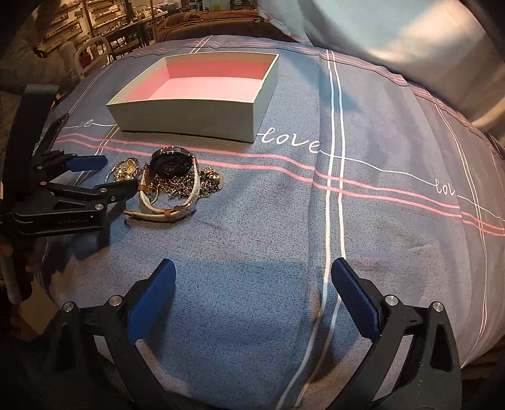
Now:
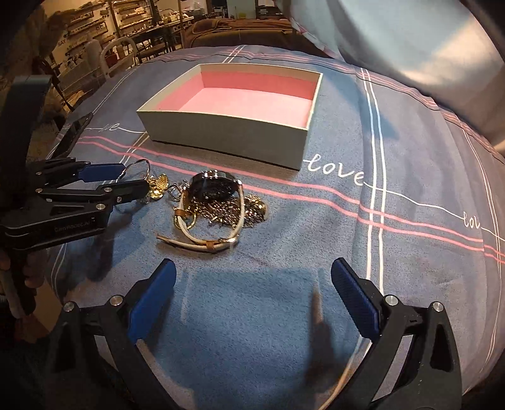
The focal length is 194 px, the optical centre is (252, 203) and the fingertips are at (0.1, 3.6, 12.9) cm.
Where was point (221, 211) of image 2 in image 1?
[180, 184]
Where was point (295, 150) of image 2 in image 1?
[246, 123]
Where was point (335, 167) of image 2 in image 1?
[289, 137]
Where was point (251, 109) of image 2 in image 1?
[210, 92]
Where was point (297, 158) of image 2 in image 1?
[249, 130]
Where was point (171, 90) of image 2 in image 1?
[138, 82]
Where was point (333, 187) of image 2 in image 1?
[286, 155]
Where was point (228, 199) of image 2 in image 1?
[186, 174]
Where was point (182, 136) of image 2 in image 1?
[148, 123]
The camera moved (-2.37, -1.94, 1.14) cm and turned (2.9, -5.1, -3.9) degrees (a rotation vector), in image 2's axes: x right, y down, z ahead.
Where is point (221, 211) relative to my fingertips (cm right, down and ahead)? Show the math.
Match in image 1: (180, 184)
Lens distortion: too large to triangulate
Estimated depth ≈ 16.5 cm
Right of the camera = (x - centre x) × depth / focal length = (221 - 252) × 16.5 / 194 = -2.6 cm
Down from the camera = (y - centre y) × depth / focal length = (211 - 203) × 16.5 / 194 = 0.7 cm
Offset = (right, down, depth) - fingertips = (-2.6, 0.7, 16.5) - (0.1, 3.6, 12.9) = (-2.7, -2.9, 3.6) cm
Between the fingers? no
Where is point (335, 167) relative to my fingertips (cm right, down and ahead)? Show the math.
Match in image 1: (289, 137)
Lens distortion: too large to triangulate
Estimated depth ≈ 18.2 cm
Right of the camera ≈ 8.4 cm
Down from the camera ≈ -3.7 cm
Offset = (right, down, depth) - fingertips = (8.4, -3.7, 18.2) - (0.1, 3.6, 12.9) = (8.3, -7.3, 5.3) cm
Between the fingers? no
